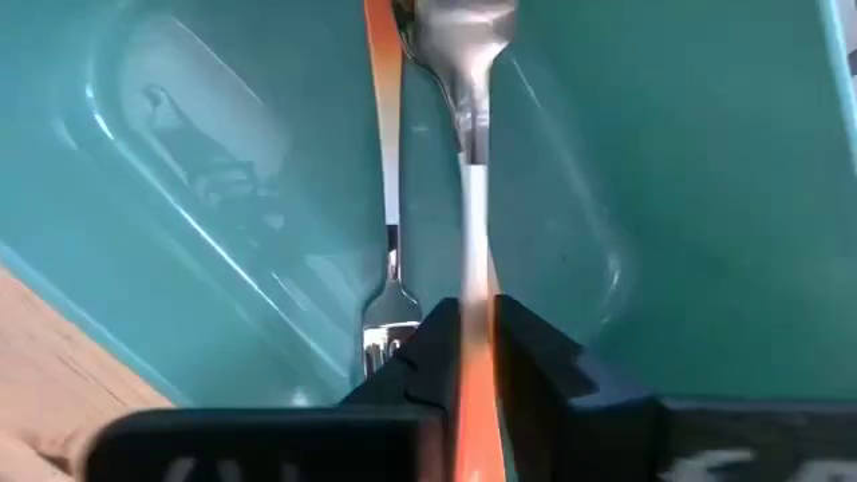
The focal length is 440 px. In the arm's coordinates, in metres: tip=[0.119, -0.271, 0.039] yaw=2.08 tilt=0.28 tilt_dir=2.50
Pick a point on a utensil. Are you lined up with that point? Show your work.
Utensil: at (391, 313)
Going straight down, the gripper lands at: (433, 264)
Error right in the image ≈ -0.015 m
Error up in the image ≈ -0.017 m
Image right, in the arm's axes = (cos(yaw), sin(yaw)) = (cos(2.08), sin(2.08)) = (-0.487, 0.873)
Image up, in the arm's axes = (-sin(yaw), cos(yaw)) = (-0.873, -0.487)
Move = error right × image right + error up × image up = -0.015 × (-0.487, 0.873) + (-0.017) × (-0.873, -0.487) = (0.022, -0.005) m
New position = tip + move = (0.119, -0.271) + (0.022, -0.005) = (0.141, -0.276) m
Length of the move = √(0.022² + (-0.005)²) = 0.023 m
Lined up (within 0.02 m)? 0.023 ≥ 0.02, so no
